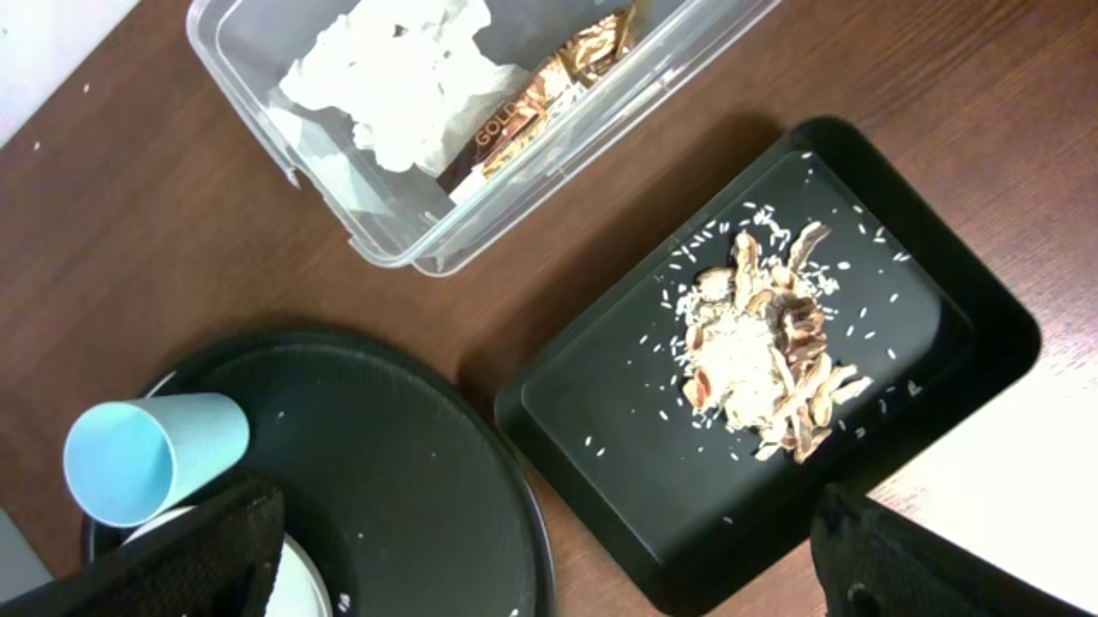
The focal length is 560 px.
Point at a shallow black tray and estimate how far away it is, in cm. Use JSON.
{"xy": [414, 516], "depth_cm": 39.6}
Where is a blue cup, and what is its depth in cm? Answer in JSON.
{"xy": [150, 446], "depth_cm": 37.1}
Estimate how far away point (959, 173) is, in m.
0.339
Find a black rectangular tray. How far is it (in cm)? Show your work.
Position in the image: (695, 513)
Endpoints: (590, 529), (941, 222)
Size in the image = sqrt((941 - 590)^2 + (529 - 222)^2) = 466 px
True size: about 27.7 cm
Depth = focal length * true size / size in the image = 560 * 27.7 / 466 = 33.3 cm
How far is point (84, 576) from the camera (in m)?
0.061
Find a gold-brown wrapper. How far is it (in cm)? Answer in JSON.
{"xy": [585, 59], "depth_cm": 33.7}
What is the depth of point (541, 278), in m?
0.380
